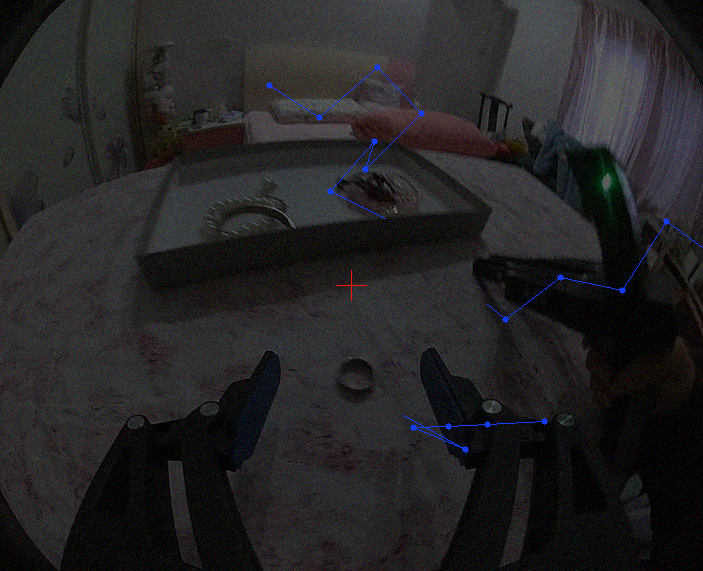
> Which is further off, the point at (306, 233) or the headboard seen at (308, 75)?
The headboard seen at (308, 75) is further.
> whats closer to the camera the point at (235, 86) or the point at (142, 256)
The point at (142, 256) sits closer.
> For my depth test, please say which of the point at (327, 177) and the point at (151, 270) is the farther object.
The point at (327, 177) is further.
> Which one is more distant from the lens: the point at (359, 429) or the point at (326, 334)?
The point at (326, 334) sits farther back.
